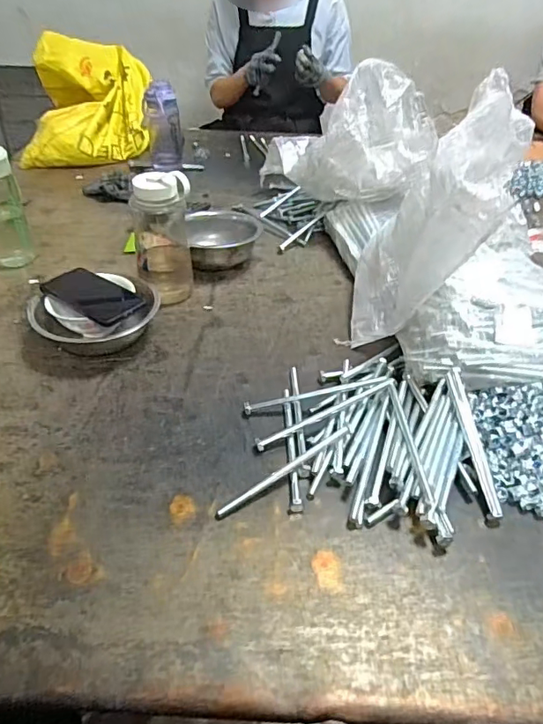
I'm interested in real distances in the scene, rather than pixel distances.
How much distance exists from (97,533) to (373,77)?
0.88m

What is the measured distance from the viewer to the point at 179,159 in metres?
1.28

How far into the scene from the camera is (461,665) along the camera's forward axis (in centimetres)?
45.1

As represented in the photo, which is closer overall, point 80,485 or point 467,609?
point 467,609

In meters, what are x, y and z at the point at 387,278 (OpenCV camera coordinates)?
(0.175, -0.126, 0.774)

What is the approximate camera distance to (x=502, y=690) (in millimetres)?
437

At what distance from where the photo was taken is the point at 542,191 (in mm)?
1250

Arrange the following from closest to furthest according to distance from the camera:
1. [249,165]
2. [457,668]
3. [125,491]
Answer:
[457,668], [125,491], [249,165]

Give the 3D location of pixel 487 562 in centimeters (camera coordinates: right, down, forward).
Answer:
(22.2, 20.7, 52.8)

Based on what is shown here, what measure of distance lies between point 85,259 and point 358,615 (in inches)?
31.39

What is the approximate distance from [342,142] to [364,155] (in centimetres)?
4.9

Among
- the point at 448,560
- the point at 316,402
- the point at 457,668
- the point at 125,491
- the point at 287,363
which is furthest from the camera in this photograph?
the point at 287,363

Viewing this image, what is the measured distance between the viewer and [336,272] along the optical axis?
97.5 centimetres

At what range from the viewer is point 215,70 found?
1735 millimetres

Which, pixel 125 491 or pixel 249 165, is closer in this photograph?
pixel 125 491

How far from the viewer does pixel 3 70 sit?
2.34m

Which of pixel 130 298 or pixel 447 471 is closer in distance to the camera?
pixel 447 471

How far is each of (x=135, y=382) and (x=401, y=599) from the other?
0.43 m

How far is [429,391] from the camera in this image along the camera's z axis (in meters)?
0.70

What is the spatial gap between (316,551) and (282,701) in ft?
0.46

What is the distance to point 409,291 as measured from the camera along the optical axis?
0.70 m

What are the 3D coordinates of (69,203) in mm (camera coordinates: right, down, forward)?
(-455, -358, 1151)

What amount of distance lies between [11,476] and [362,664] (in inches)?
16.77
